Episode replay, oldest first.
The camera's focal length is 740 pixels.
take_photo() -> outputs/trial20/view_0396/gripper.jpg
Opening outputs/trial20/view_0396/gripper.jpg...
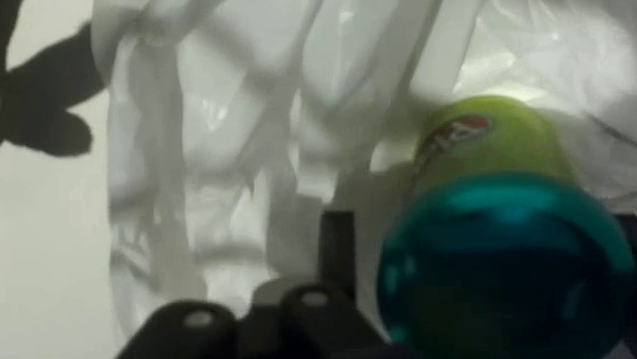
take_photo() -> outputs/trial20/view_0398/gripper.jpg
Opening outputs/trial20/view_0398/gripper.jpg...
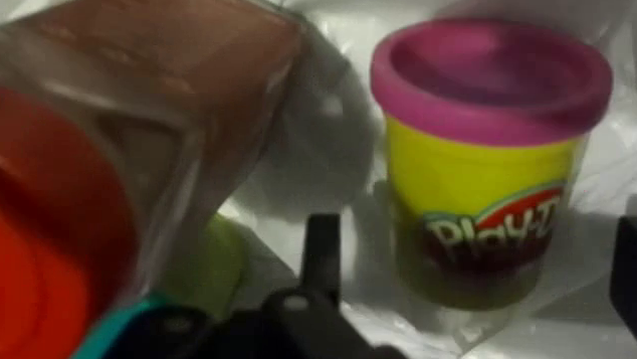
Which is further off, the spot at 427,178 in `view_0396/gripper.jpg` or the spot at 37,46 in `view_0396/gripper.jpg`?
the spot at 37,46 in `view_0396/gripper.jpg`
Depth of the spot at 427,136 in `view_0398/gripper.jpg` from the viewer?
0.145m
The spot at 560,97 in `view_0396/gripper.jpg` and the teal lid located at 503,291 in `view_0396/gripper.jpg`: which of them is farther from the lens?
the spot at 560,97 in `view_0396/gripper.jpg`
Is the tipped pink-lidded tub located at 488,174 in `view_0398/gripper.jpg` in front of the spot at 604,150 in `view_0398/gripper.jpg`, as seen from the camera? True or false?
true
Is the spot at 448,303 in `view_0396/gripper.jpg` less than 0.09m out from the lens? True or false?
false
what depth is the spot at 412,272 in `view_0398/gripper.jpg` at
0.172m
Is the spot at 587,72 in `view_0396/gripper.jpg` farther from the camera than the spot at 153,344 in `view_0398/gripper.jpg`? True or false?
true
